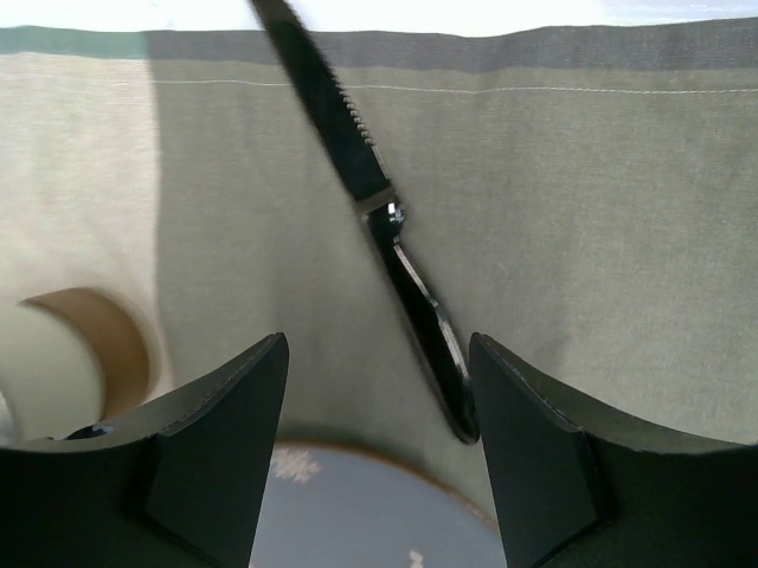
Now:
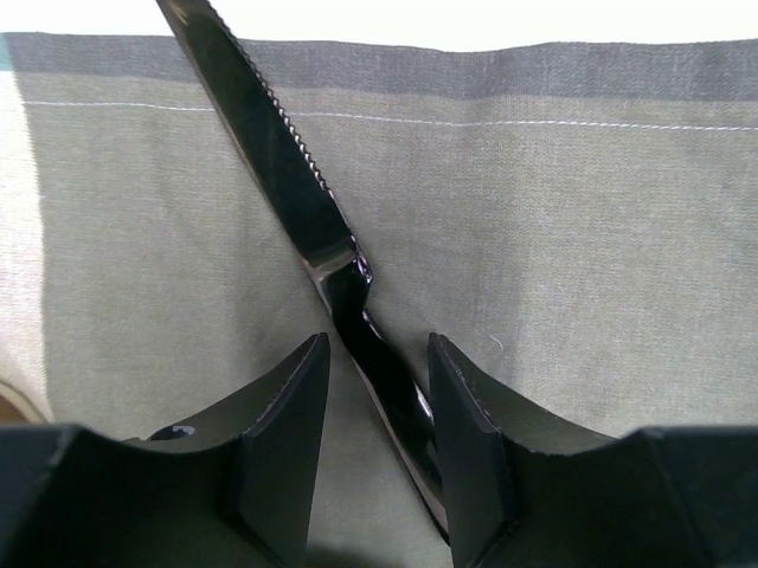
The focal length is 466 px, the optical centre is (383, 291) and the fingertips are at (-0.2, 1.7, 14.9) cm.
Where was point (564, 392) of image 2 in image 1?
[558, 311]
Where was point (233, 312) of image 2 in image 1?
[297, 240]
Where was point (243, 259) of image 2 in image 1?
[306, 197]
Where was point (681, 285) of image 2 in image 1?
[654, 222]
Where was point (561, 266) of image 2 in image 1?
[555, 205]
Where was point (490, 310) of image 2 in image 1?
[497, 241]
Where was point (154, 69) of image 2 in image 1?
[247, 55]
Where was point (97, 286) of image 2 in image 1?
[196, 220]
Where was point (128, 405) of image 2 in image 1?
[214, 313]
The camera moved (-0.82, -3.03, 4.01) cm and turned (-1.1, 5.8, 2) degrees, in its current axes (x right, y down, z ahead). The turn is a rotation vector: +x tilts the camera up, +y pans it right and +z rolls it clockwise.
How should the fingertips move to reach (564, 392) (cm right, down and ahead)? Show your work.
Same point in image 1: (558, 311)
Lens distortion: small
Corrected for the turn = (558, 311) rotated by (1.1, -5.8, -2) degrees = (506, 296)
Parallax in y = 296 - 392 = -96 px
Pixels from centre = 296 - 291 = 5 px
Depth = (focal length * move down - pixels from centre * move ahead) / parallax = (466 * (-3.03) - 5 * 4.01) / (-96) = (-1411.98 - 20.05) / (-96) = -1432.03 / (-96) = 14.9 cm
Right of the camera = (x - centre x) * depth / focal length = (564 - 383) * 14.9 / 466 = 5.8 cm
Down from the camera = (y - centre y) * depth / focal length = (392 - 291) * 14.9 / 466 = 3.2 cm
Offset = (right, down, depth) - fingertips = (5.8, 3.2, 14.9) - (-0.2, 1.7, 14.9) = (6.0, 1.5, 0.0) cm
Between the fingers? no
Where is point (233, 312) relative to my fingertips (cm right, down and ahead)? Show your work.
Same point in image 1: (297, 240)
Lens distortion: small
Corrected for the turn = (297, 240) rotated by (1.1, -5.8, -2) degrees = (245, 234)
Parallax in y = 234 - 312 = -78 px
Pixels from centre = 234 - 291 = -57 px
Depth = (focal length * move down - pixels from centre * move ahead) / parallax = (466 * (-3.03) - (-57) * 4.01) / (-78) = (-1411.98 - (-228.57)) / (-78) = -1183.41 / (-78) = 15.2 cm
Right of the camera = (x - centre x) * depth / focal length = (233 - 383) * 15.2 / 466 = -4.9 cm
Down from the camera = (y - centre y) * depth / focal length = (312 - 291) * 15.2 / 466 = 0.7 cm
Offset = (right, down, depth) - fingertips = (-4.9, 0.7, 15.2) - (-0.2, 1.7, 14.9) = (-4.7, -1.0, 0.3) cm
Between the fingers? maybe
